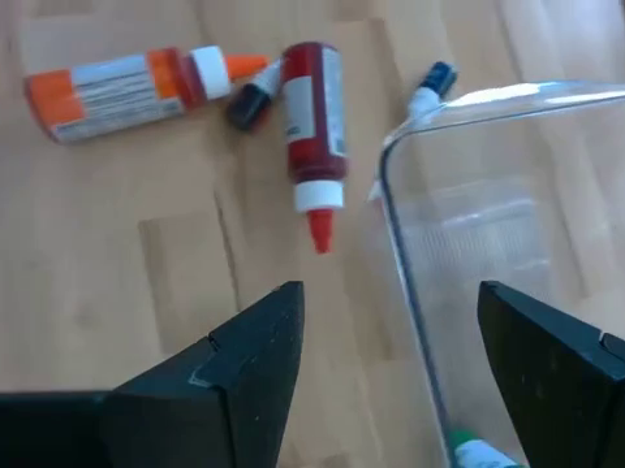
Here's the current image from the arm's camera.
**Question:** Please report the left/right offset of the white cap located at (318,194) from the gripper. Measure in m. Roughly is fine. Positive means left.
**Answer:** 0.03

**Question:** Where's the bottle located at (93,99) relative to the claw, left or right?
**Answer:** left

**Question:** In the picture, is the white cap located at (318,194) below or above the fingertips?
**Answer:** Above

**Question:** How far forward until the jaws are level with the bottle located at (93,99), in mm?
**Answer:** 123

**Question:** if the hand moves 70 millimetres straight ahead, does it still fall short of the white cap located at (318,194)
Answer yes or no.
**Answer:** Yes

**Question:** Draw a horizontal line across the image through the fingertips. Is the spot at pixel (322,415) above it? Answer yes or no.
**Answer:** No

